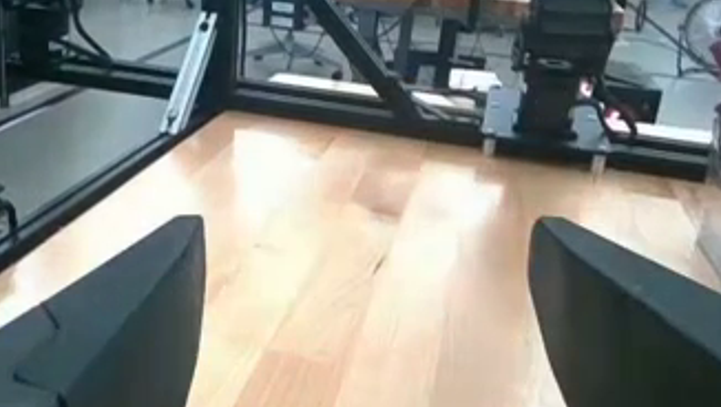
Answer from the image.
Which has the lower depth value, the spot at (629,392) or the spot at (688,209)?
the spot at (629,392)
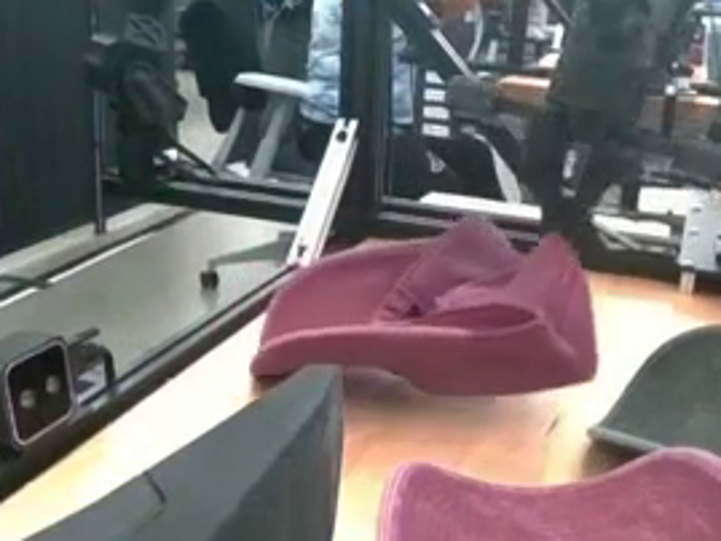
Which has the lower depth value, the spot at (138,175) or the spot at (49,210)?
the spot at (138,175)
